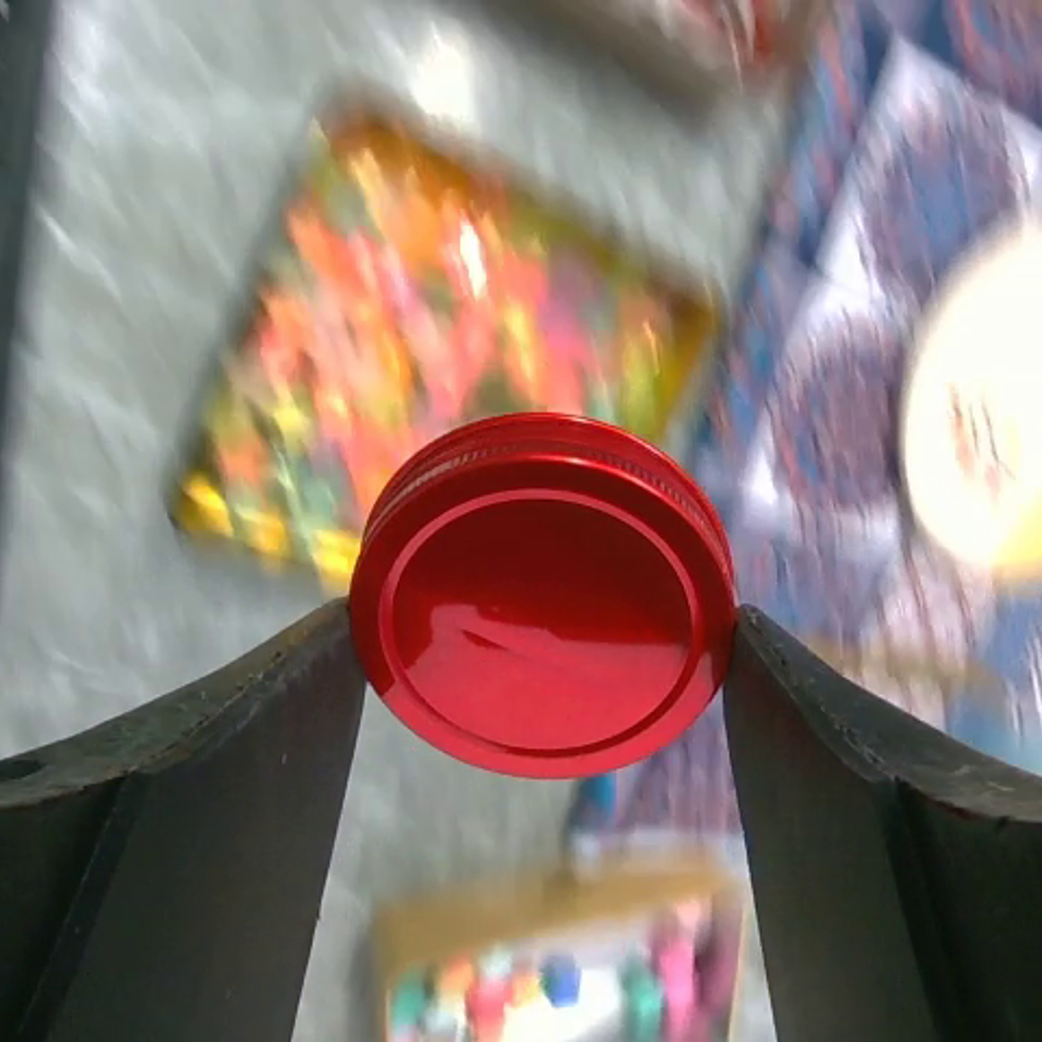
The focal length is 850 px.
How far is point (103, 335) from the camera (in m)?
0.320
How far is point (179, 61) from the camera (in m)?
0.307
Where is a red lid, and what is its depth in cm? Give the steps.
Location: (543, 591)
Opposite edges: (502, 772), (589, 423)
Span in the image = sqrt((589 - 502)^2 + (772 - 423)^2) = 360 px
Real span ≈ 6.3 cm
Distance from the camera = focal length * real span / span in the image = 850 * 6.3 / 360 = 14.9 cm
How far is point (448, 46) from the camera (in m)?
0.336
